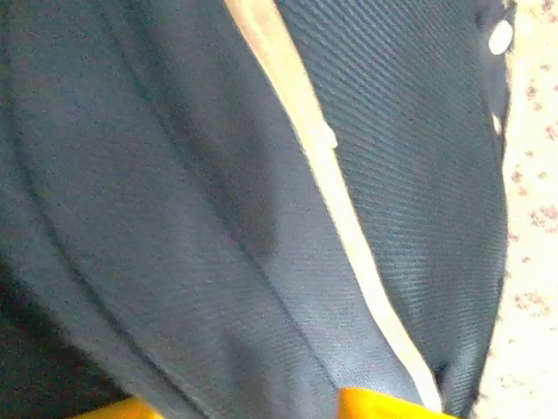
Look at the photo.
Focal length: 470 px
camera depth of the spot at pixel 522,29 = 55.9 cm.
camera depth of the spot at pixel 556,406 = 62.8 cm.
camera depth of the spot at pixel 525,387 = 65.1 cm.
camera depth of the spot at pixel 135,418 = 7.3 cm.
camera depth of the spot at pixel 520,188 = 67.6 cm.
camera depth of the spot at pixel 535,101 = 67.4 cm.
